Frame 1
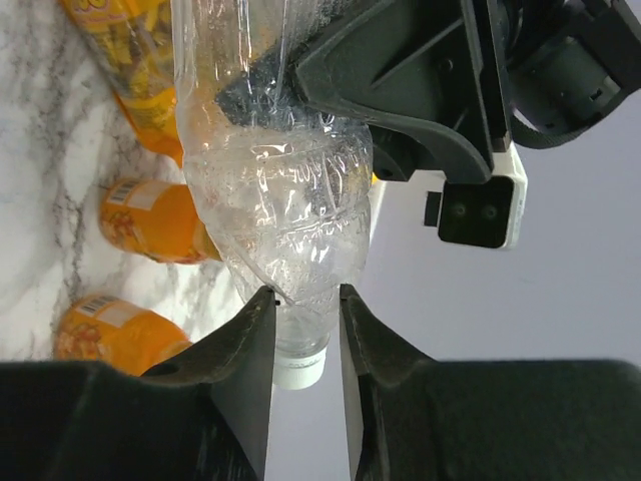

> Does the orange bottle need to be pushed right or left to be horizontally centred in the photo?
right
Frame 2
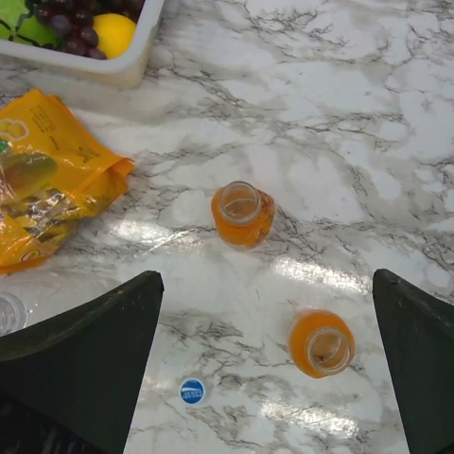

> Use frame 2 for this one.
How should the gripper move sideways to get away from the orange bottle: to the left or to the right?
left
